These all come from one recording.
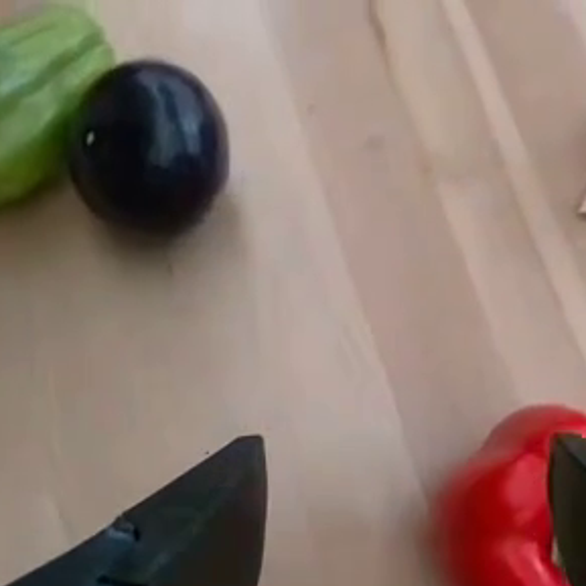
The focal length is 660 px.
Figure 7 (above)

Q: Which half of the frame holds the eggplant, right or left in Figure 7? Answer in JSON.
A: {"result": "left"}
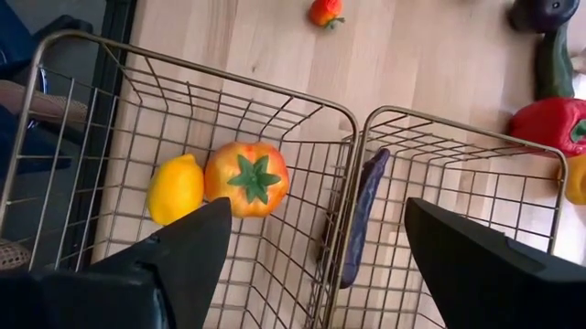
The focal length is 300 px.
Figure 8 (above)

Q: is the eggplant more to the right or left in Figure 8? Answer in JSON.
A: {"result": "right"}
